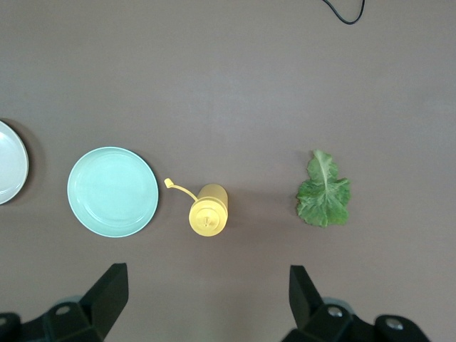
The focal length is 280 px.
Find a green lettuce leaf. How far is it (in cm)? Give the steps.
Position in the image: (323, 195)
Opposite edges: (320, 226), (328, 154)
Apparent span = sqrt((328 - 320)^2 + (226 - 154)^2) = 72 px
Actual span: about 15.7 cm
Distance = focal length * actual span / apparent span = 280 * 15.7 / 72 = 61.1 cm
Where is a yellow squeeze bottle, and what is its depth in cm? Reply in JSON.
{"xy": [208, 216], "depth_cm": 44.1}
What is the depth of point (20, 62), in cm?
58.6
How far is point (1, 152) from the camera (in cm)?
59.5
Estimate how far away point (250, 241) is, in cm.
62.1
